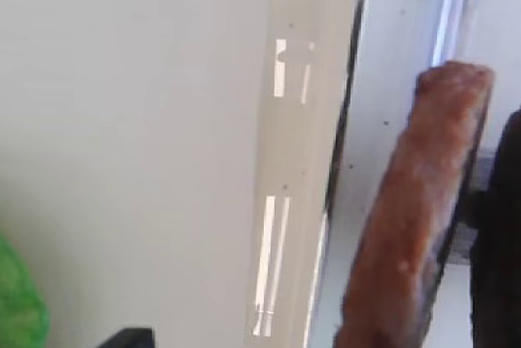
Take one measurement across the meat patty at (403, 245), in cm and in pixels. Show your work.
True size: about 1.6 cm
Edges: (363, 235), (445, 257)
Size in pixels = sqrt((445 - 363)^2 + (257 - 235)^2) = 85 px
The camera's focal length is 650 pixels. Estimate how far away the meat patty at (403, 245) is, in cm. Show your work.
Distance from the camera = focal length * true size / size in pixels = 650 * 1.6 / 85 = 12.2 cm
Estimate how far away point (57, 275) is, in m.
0.218
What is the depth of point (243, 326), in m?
0.222
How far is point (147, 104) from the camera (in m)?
0.201
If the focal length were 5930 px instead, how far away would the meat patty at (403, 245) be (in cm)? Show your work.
Distance from the camera = focal length * true size / size in pixels = 5930 * 1.6 / 85 = 111.6 cm
